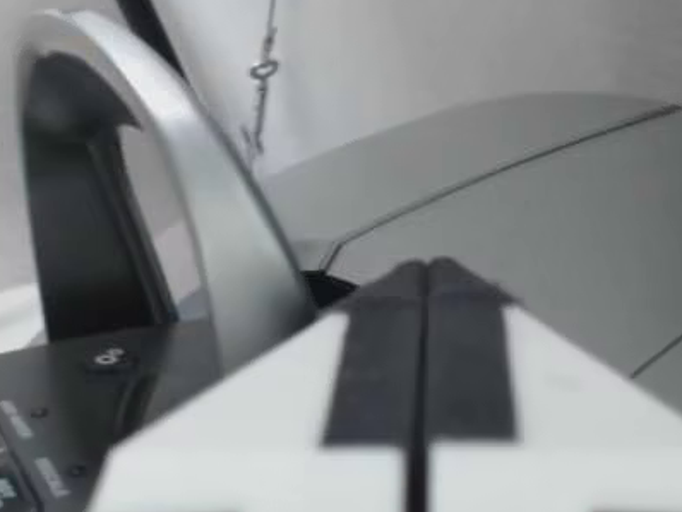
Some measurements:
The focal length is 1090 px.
Along the camera's viewing axis, the point at <530, 497> is 7 centimeters out.
Measured from the camera, the point at <163, 458> is 7 centimeters away.
Looking at the point at <288, 406> and the point at <221, 274>, what sits nearer the lens is the point at <288, 406>.
The distance from the point at <221, 274> to the point at <199, 449> is 7 centimeters.
